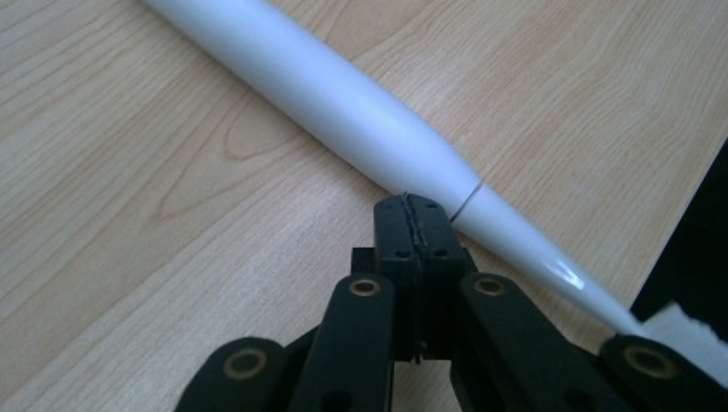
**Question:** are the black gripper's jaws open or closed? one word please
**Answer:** closed

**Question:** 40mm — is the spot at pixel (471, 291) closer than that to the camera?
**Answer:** No.

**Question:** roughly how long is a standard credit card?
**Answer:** a standard credit card is about 8.6 cm long.

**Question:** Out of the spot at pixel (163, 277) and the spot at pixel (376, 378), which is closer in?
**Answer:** The spot at pixel (376, 378).

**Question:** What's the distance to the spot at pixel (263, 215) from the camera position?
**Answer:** 117mm.

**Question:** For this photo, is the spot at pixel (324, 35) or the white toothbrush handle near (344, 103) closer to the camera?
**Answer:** The white toothbrush handle near (344, 103).

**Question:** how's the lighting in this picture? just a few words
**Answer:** fairly dim and soft

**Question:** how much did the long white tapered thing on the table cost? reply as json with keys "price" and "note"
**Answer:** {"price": null, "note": "can't tell the price from a photo"}

